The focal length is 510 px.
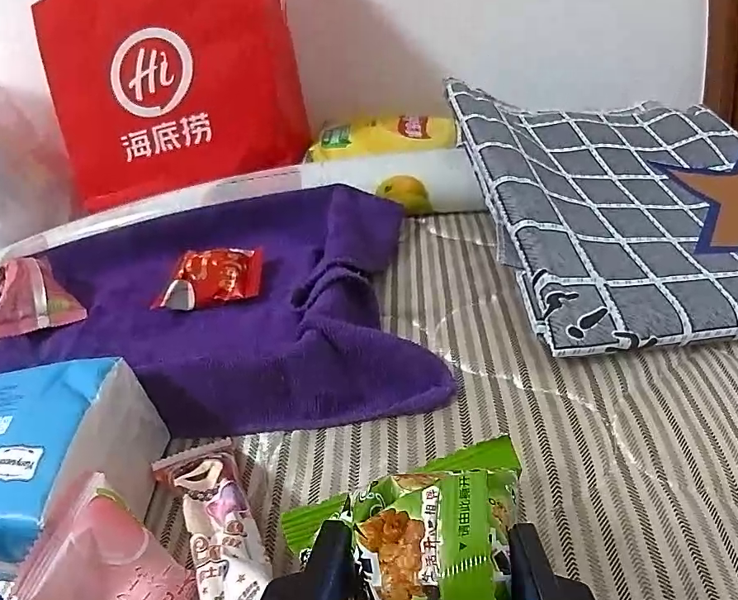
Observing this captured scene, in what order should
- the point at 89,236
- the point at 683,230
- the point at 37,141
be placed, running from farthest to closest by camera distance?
the point at 37,141 → the point at 89,236 → the point at 683,230

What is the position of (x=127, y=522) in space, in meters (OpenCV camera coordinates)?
(-0.081, 0.067, 0.140)

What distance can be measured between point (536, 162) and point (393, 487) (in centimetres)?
29.0

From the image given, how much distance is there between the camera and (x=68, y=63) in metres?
0.38

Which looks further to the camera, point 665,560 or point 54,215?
point 54,215

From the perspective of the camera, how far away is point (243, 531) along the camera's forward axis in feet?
0.47

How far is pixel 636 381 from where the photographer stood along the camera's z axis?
0.722 ft

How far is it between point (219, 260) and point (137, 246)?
4.85 inches

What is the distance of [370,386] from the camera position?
0.720 feet

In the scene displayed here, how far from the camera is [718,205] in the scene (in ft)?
1.02

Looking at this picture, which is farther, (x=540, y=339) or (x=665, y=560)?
(x=540, y=339)

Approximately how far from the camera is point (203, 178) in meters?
0.44

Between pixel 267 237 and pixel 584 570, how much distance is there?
0.31 meters

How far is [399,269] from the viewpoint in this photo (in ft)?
1.10

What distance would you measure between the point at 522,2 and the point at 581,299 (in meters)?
0.40

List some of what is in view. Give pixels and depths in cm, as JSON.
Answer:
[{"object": "green triangular snack packet", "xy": [443, 572], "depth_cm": 8.7}, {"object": "grey-striped quilted bed cover", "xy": [707, 489], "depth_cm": 16.1}]

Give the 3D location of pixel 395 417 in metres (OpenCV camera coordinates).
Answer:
(0.011, 0.052, 0.220)

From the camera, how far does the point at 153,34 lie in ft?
1.22
